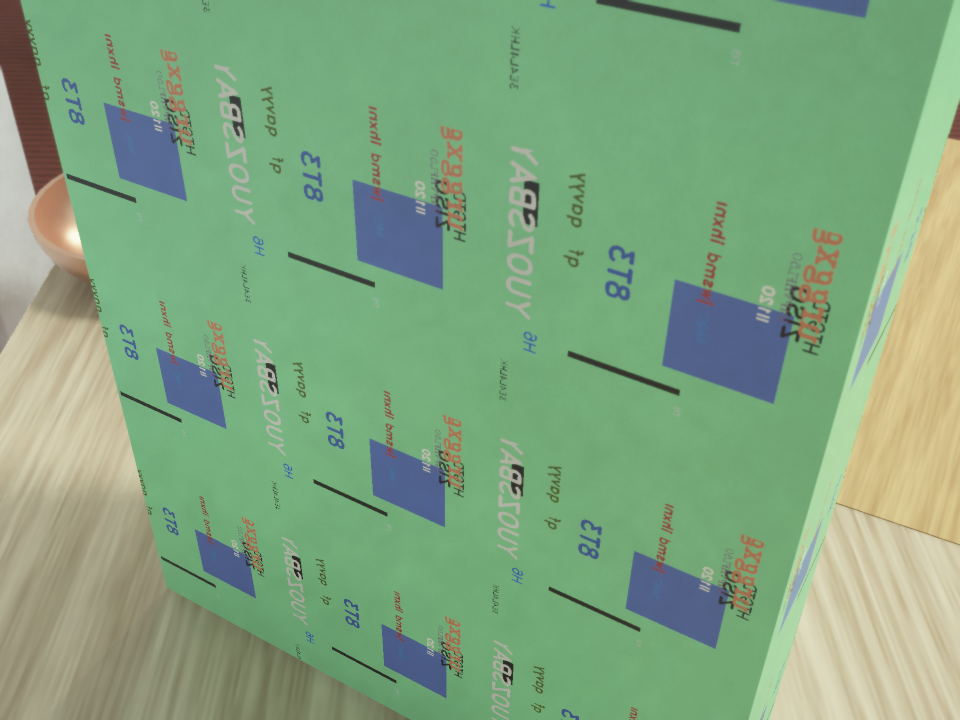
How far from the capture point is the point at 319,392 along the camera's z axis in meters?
0.279

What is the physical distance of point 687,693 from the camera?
266 millimetres

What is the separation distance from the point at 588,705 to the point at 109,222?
0.185 m

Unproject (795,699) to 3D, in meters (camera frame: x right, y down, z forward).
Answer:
(0.106, 0.114, 0.356)

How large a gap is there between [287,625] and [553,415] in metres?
0.162

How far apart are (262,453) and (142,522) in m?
0.133

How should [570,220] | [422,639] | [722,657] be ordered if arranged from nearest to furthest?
1. [570,220]
2. [722,657]
3. [422,639]

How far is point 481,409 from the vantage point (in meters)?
0.250

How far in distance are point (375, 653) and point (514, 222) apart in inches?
6.90

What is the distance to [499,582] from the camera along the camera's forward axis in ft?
0.927

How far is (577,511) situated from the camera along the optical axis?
0.252 m

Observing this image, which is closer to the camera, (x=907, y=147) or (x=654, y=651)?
(x=907, y=147)

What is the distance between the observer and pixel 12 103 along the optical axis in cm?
240.6

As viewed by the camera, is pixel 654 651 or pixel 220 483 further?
pixel 220 483

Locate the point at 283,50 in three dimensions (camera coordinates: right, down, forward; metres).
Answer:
(-0.041, -0.065, 0.223)

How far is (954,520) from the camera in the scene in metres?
0.422

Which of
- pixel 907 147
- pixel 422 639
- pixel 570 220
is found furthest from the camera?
pixel 422 639

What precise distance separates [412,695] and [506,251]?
0.177 meters

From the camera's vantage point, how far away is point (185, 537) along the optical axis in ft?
1.185

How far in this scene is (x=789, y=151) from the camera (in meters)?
0.177

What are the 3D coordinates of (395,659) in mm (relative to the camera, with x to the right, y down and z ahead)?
(-26, 94, 332)

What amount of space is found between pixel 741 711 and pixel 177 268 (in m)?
0.183

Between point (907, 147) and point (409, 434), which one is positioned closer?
point (907, 147)
